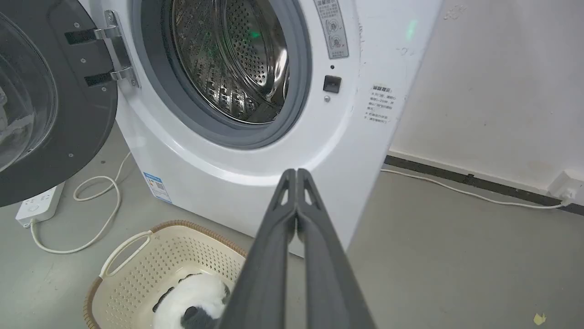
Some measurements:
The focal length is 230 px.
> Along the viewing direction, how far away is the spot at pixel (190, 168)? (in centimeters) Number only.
53.1
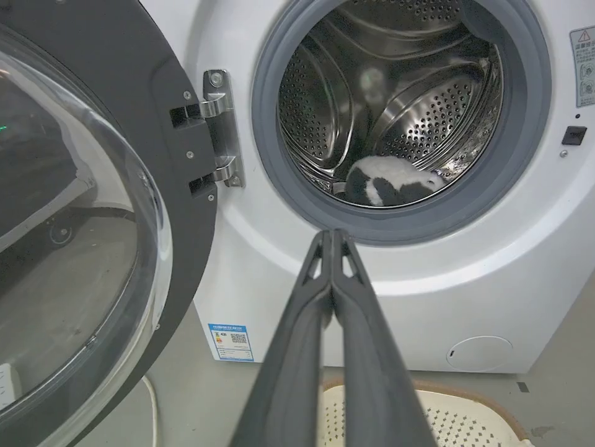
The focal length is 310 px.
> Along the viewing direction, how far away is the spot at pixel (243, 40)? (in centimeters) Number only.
32.1
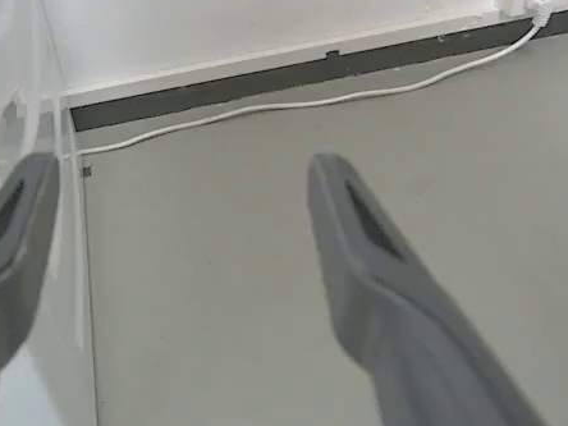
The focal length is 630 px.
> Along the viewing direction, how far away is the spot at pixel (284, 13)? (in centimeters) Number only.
86.9
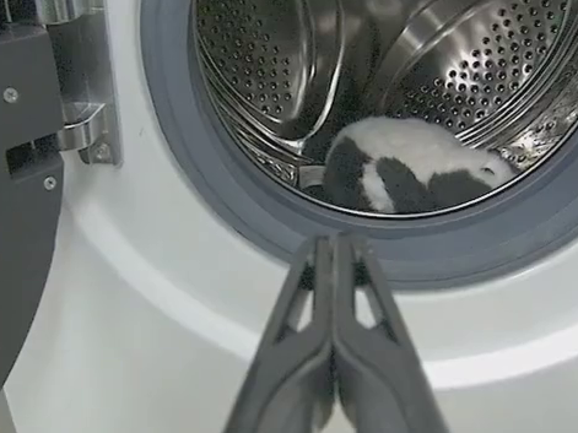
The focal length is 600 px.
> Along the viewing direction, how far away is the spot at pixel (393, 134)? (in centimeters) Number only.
58.1
